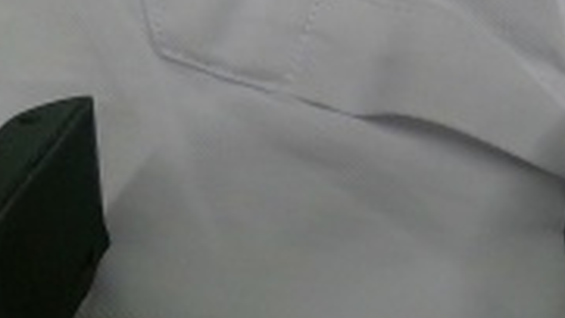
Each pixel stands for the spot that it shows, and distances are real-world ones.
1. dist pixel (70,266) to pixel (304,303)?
1.4 inches
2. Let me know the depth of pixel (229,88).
4.5 inches
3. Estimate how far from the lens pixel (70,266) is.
3.1 inches
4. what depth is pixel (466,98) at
4.5 inches
